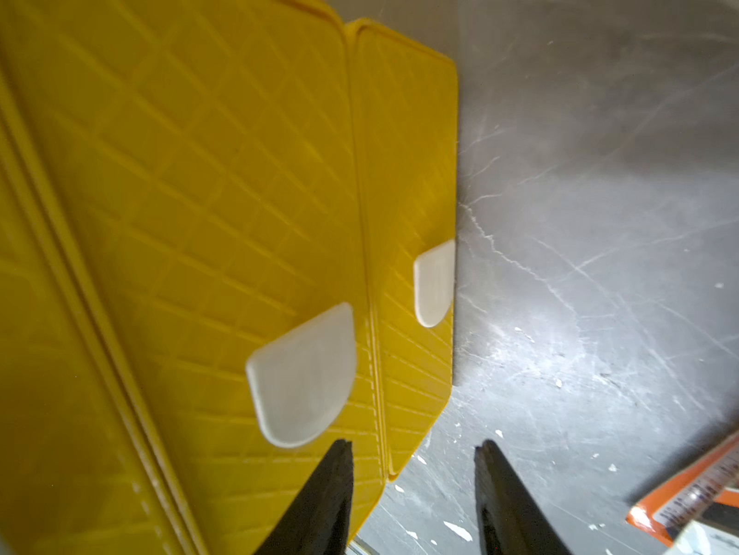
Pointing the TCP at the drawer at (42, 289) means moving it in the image up.
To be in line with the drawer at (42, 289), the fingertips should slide 6.1 cm left.
